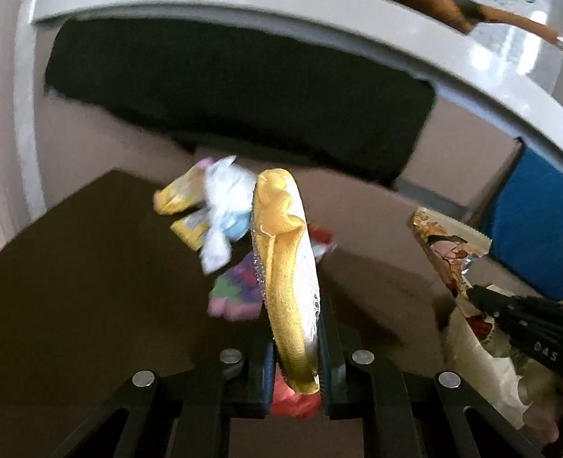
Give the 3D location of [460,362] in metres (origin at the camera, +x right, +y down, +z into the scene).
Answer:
(0.245, 0.186, 0.304)

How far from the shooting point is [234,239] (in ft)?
1.157

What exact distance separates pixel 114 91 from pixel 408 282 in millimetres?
547

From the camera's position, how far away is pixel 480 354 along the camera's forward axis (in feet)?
0.927

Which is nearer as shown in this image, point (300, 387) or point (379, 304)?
point (300, 387)

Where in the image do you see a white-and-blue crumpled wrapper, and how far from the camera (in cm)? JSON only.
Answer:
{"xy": [225, 210], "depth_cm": 34.9}

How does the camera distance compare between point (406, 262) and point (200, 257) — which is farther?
point (406, 262)

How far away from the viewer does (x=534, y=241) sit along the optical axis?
0.333 metres

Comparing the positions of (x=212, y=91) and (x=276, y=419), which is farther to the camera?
(x=212, y=91)

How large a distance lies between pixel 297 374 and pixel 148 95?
401mm

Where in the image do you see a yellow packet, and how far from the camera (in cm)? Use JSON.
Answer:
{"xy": [183, 196], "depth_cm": 38.9}

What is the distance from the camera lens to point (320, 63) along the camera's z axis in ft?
0.965

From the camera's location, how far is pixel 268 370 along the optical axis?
0.249ft

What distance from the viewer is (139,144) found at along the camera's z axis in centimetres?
42.6

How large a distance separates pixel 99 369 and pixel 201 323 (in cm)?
11.6

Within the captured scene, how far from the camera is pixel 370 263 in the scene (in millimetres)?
421

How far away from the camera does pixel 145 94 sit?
34.3 centimetres

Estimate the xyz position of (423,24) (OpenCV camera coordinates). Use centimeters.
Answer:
(15.4, -22.7, 22.6)

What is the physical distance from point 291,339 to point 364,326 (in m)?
0.270

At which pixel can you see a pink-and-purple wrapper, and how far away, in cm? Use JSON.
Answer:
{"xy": [236, 291], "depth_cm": 27.7}
